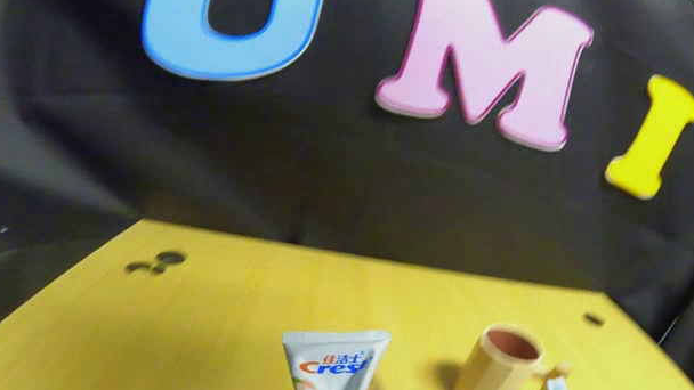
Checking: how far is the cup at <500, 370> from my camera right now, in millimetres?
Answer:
About 315mm.
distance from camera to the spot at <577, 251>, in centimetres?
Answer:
Around 66.7cm.
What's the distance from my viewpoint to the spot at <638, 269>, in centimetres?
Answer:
The depth is 67.3cm.
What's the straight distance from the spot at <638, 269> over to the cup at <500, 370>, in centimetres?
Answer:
Just about 66.6cm.
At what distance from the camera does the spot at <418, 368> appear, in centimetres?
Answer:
I'd say 41.0cm.
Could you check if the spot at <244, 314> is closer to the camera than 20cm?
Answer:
no
